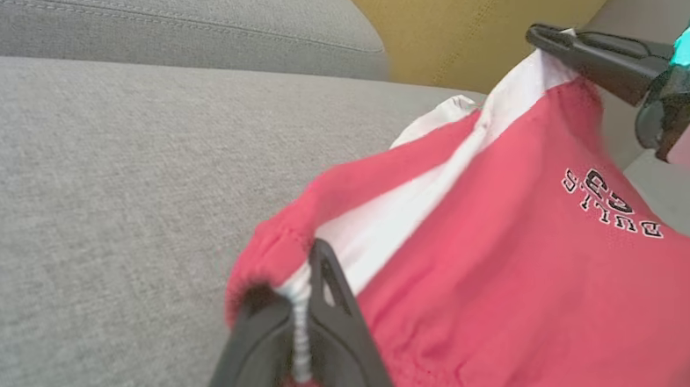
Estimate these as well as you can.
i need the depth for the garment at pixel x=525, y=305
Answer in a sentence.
The camera sees the garment at pixel x=525, y=305 at a depth of 0.179 meters.
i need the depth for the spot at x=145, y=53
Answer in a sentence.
The camera sees the spot at x=145, y=53 at a depth of 0.345 meters.
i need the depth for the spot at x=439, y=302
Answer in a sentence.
The camera sees the spot at x=439, y=302 at a depth of 0.158 meters.
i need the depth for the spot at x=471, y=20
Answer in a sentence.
The camera sees the spot at x=471, y=20 at a depth of 0.599 meters.
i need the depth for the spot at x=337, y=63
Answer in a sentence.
The camera sees the spot at x=337, y=63 at a depth of 0.516 meters.
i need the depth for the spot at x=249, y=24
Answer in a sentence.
The camera sees the spot at x=249, y=24 at a depth of 0.410 meters.
